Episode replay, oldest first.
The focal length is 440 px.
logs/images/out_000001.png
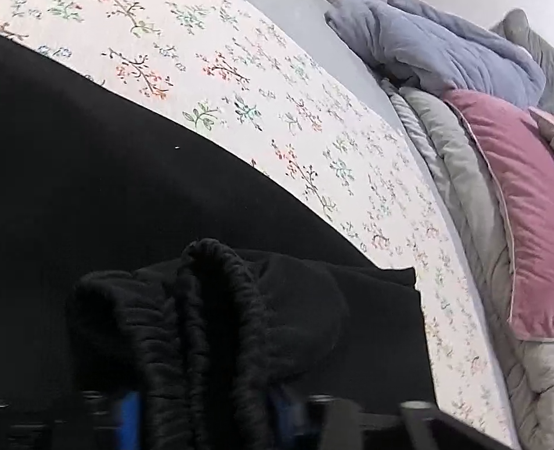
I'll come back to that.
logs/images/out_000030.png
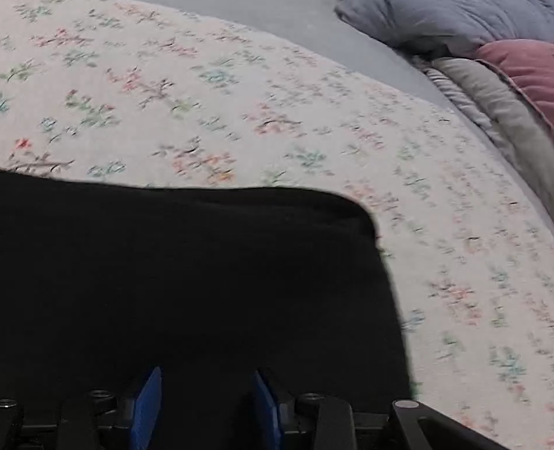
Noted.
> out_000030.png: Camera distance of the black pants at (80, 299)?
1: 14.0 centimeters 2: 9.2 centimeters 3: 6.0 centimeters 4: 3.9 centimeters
1
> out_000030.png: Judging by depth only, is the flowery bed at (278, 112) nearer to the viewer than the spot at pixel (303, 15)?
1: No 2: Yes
2
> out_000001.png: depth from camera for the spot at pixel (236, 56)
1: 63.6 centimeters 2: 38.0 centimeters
2
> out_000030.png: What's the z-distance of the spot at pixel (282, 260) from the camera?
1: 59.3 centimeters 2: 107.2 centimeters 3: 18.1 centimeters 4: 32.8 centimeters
3
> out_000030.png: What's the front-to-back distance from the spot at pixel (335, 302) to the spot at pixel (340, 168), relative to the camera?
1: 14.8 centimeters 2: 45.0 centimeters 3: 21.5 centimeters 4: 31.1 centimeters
1
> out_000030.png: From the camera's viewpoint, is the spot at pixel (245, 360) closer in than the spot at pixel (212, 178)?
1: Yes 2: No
1
